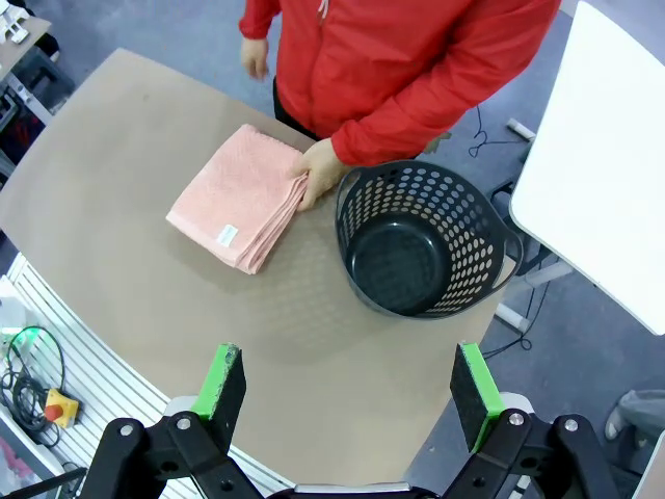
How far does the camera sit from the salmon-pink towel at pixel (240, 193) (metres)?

0.680

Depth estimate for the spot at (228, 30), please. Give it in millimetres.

1996

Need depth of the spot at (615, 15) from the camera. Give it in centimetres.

205.8

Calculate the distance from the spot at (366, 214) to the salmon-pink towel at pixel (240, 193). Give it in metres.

0.237

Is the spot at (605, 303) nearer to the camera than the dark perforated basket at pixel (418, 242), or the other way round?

dark perforated basket at pixel (418, 242)

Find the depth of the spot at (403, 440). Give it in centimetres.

63.4

